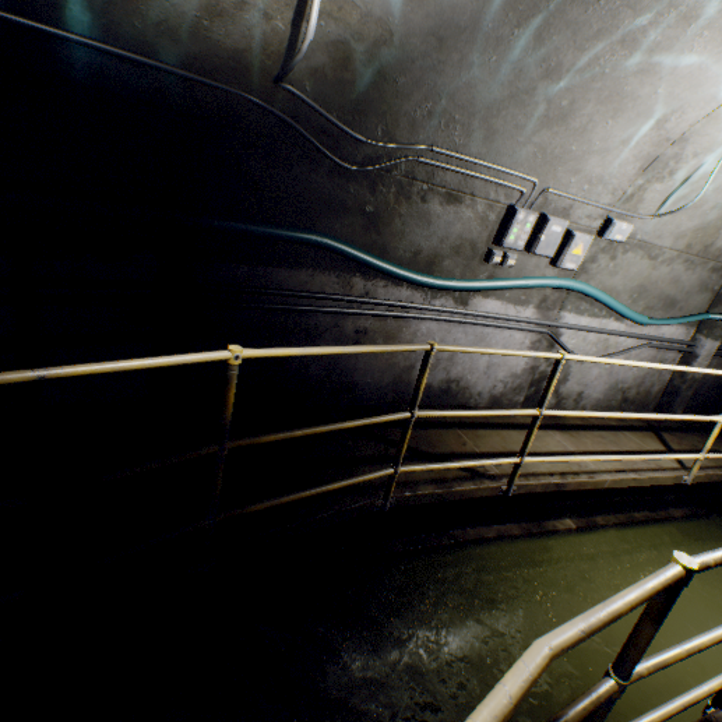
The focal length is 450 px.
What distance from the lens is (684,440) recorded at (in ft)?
19.0

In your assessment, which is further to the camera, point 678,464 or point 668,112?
point 678,464

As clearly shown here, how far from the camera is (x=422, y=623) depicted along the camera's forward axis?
361cm

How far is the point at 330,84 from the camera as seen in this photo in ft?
9.55

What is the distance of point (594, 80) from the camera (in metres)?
3.34

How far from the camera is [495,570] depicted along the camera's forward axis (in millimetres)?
4235

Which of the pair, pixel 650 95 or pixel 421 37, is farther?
pixel 650 95

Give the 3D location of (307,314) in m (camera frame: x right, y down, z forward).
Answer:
(-0.46, -0.41, 3.91)

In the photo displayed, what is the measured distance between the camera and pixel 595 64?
3211mm

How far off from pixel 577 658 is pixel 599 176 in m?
4.23

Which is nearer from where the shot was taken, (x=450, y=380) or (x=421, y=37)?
(x=421, y=37)

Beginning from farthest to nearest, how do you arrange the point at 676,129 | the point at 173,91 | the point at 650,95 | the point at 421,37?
the point at 676,129, the point at 650,95, the point at 421,37, the point at 173,91

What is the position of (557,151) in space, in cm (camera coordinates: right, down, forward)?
(176, -188, 389)

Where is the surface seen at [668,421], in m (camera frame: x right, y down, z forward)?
(4.42, 0.85, 6.36)

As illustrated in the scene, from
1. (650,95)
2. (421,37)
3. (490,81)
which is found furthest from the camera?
(650,95)

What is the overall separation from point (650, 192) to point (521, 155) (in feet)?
5.46

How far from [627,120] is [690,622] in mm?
4625

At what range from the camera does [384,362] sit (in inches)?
180

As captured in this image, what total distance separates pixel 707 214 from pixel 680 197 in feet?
1.89

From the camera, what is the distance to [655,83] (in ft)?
11.1

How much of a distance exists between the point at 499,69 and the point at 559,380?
372 cm

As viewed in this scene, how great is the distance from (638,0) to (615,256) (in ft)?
8.89

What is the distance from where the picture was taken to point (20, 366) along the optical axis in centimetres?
278
